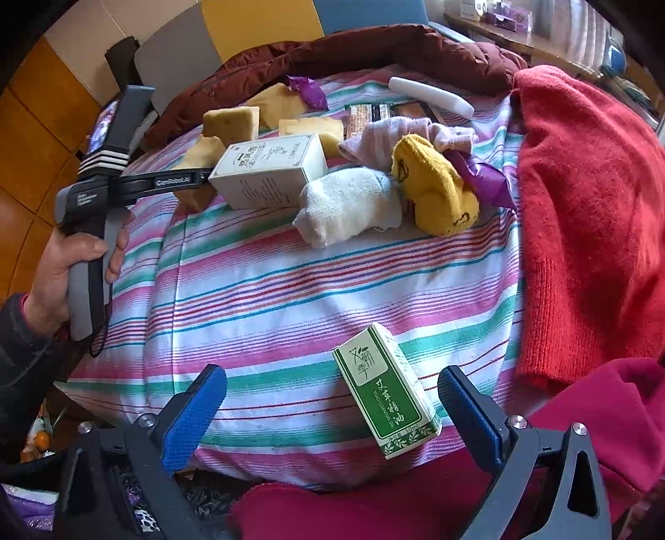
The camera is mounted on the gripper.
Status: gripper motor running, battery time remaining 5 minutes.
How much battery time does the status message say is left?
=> The status message says 5 minutes of battery time are left.
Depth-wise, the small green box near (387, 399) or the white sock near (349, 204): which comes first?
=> The small green box
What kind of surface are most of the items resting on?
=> They are resting on a colourful striped cloth.
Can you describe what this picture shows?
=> A gripper's jaws reach toward a box on a striped cloth, with other small items and clothing around it and a hand holding a similar device on the left.
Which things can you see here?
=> Boxes, sponge-like blocks, rolled cloths, a white stick-shaped object, red garments, a hand, gripper devices
